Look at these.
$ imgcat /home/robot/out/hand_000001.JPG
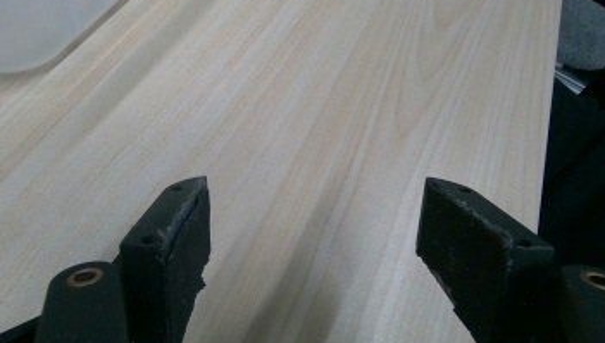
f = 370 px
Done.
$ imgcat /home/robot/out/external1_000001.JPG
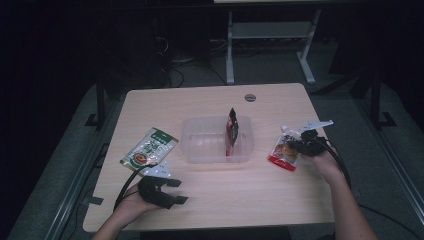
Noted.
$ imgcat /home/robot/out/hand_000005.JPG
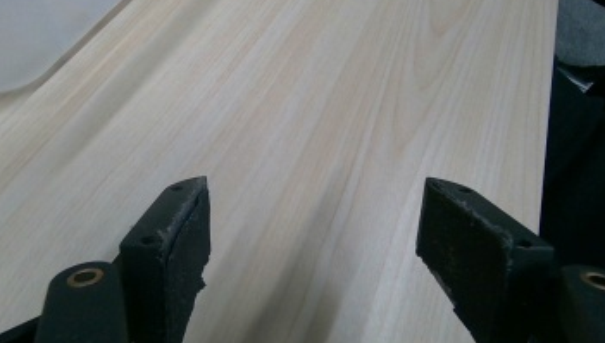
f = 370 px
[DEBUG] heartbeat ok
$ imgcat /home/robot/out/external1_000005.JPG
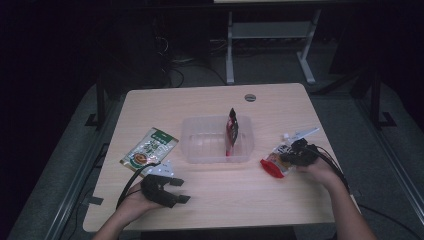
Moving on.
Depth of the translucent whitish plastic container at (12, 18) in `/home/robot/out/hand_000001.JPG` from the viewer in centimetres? Approximately 13.9cm.
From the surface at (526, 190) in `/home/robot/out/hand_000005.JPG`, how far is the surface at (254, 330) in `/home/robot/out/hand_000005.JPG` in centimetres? 13.5cm or so.
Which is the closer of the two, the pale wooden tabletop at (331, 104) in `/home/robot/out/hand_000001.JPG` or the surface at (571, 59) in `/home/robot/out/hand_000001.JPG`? It's the pale wooden tabletop at (331, 104) in `/home/robot/out/hand_000001.JPG`.
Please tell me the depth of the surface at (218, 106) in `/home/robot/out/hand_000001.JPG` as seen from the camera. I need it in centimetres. About 15.1cm.
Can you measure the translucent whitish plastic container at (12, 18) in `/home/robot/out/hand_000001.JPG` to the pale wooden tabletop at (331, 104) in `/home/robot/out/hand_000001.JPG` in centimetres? 13.2cm
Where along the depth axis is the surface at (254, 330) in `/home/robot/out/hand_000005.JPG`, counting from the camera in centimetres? It's roughly 11.7cm from the lens.
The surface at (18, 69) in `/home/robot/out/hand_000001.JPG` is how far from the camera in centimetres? 12.8cm from the camera.
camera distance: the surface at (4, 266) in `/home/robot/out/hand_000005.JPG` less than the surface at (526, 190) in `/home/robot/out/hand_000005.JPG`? Yes.
